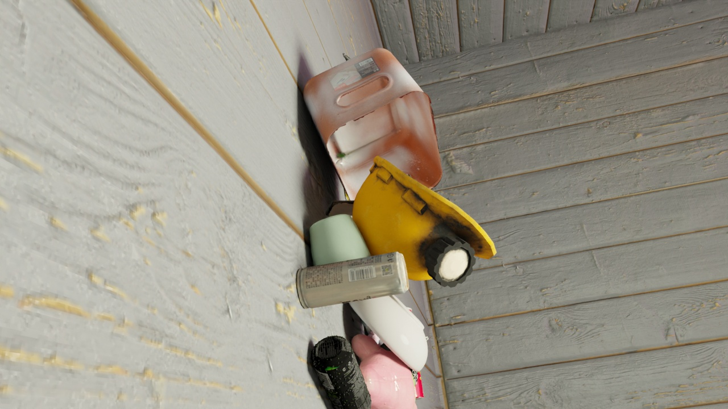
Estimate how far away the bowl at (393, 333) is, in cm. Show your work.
Opposite edges: (359, 300), (420, 371)
Actual size ≈ 16.5 cm
Size in pixels = √((420 - 359)² + (371 - 300)²) = 94 px
Focal length ≈ 520 px
Distance from the camera = focal length · actual size / size in pixels = 520 · 16.5 / 94 = 91.3 cm
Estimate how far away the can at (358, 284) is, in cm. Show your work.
Opposite edges: (296, 289), (406, 271)
Actual size ≈ 14.3 cm
Size in pixels = √((406 - 296)² + (289 - 271)²) = 111 px
Distance from the camera = focal length · actual size / size in pixels = 520 · 14.3 / 111 = 67.0 cm
